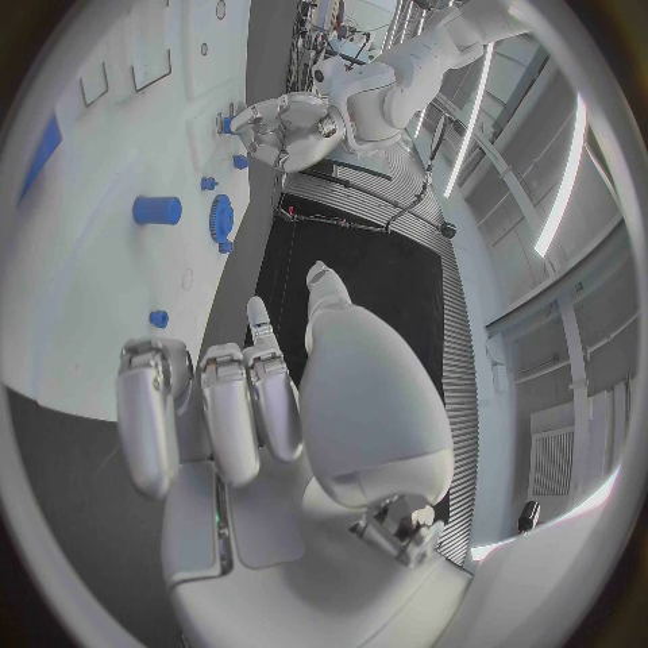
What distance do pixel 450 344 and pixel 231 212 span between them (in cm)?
152.8

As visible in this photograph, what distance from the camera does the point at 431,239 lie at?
1.408m

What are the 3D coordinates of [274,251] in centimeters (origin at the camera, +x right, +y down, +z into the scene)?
(-24.1, -32.4, 96.9)

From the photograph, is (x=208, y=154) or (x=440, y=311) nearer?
(x=208, y=154)

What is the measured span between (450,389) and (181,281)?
60.26 inches

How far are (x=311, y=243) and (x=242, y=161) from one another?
2.666 feet

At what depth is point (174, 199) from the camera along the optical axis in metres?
0.087

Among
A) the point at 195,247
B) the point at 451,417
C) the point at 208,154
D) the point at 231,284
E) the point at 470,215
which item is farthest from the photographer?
the point at 470,215

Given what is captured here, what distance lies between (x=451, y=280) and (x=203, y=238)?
182.1cm

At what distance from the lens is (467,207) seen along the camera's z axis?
230.5 cm

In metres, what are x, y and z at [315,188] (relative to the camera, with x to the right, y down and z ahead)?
(-0.018, -0.721, 1.079)

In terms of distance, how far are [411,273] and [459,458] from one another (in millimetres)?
1190

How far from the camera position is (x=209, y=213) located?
0.706 ft

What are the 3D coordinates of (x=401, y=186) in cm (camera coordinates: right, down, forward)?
(98.3, -129.2, 177.7)

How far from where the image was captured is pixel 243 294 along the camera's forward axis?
0.496 metres

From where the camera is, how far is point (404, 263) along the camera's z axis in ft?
3.858

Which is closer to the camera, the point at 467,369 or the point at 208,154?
the point at 208,154

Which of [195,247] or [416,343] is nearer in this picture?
[195,247]

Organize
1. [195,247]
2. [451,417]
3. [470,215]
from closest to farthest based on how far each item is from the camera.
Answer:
[195,247] → [451,417] → [470,215]

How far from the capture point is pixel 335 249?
1.066 m

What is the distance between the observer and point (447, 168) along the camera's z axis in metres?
2.583

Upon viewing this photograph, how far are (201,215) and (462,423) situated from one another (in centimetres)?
169.6

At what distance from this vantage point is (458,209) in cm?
211.8
